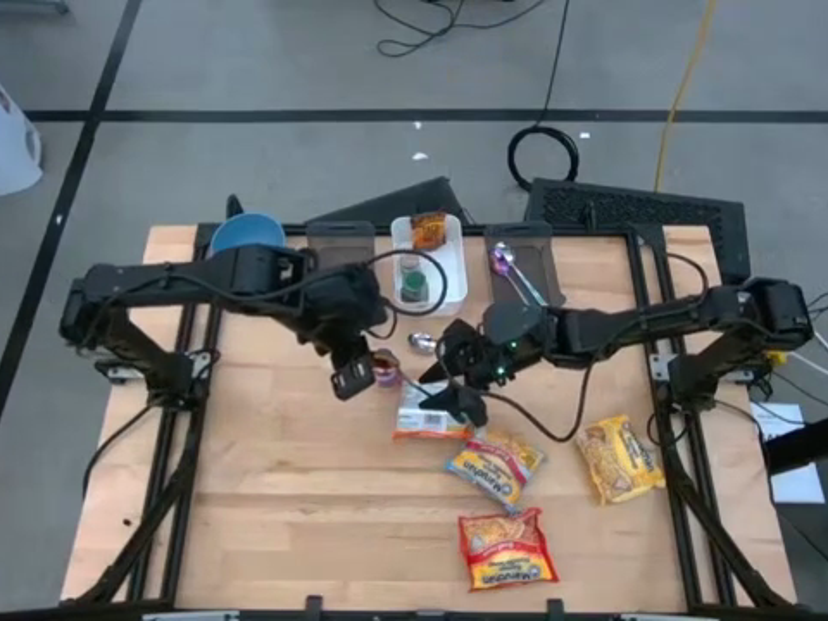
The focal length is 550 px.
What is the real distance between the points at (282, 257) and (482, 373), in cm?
33.0
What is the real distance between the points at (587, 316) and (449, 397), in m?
0.23
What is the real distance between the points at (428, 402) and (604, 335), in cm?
26.6
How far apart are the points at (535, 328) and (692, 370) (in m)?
0.34
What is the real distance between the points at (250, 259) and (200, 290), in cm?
6.4
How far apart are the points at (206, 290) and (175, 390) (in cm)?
38.2
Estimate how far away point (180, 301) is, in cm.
62.3
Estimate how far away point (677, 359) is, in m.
0.91
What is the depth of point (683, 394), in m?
0.90
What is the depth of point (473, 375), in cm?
79.4
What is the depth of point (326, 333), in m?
0.69
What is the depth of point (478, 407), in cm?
74.1
